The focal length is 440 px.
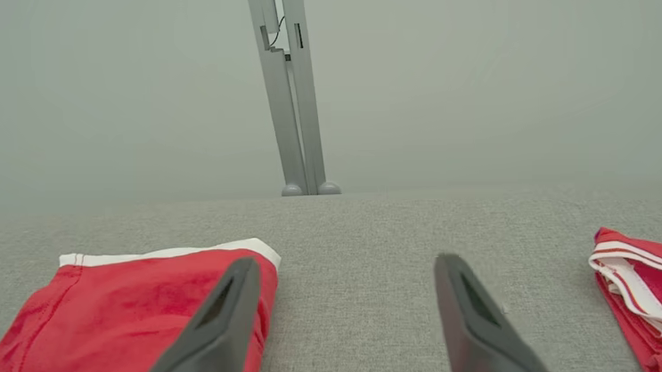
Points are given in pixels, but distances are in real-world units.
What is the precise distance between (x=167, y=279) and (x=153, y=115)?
558mm

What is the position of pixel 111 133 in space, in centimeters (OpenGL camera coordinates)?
(-39.2, 9.4, -79.4)

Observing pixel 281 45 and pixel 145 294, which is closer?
pixel 145 294

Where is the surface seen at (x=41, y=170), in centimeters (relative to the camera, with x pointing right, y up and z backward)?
(-56.2, 3.0, -84.9)

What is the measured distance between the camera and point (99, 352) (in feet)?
0.791

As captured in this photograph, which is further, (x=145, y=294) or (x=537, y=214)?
(x=537, y=214)

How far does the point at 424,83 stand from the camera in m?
0.691

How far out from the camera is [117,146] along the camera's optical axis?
80.4 cm

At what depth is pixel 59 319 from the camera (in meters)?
0.261

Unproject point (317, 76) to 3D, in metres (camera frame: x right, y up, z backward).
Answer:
(-0.021, 0.170, -0.706)

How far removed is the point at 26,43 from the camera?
0.736m

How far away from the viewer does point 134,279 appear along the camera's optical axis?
11.11 inches

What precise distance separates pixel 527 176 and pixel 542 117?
9.9 centimetres

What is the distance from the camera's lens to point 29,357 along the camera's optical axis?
24.1 centimetres

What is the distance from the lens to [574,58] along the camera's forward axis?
0.647 meters

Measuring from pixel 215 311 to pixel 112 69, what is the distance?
76.2 centimetres

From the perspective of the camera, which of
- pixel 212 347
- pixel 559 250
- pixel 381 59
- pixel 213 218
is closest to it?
pixel 212 347

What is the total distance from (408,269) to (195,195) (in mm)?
591

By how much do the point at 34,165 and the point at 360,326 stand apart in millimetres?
827

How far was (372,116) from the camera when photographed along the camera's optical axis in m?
0.723

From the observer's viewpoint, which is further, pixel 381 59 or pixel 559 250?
pixel 381 59

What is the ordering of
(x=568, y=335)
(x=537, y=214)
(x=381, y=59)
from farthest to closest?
1. (x=381, y=59)
2. (x=537, y=214)
3. (x=568, y=335)

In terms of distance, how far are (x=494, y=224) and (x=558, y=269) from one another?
2.89 inches
